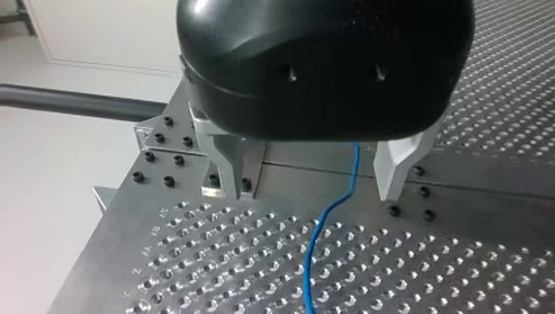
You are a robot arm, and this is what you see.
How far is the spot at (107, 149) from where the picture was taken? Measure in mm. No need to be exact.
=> 1427 mm
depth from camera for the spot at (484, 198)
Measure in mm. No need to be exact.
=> 386 mm
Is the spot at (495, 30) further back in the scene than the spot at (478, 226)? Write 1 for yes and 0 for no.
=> 1
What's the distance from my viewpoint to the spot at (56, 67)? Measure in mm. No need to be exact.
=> 1764 mm
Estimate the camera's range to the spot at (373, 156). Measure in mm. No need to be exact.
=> 422 mm
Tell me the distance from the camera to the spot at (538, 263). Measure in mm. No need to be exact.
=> 337 mm
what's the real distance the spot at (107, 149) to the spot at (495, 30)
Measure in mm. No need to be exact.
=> 1248 mm
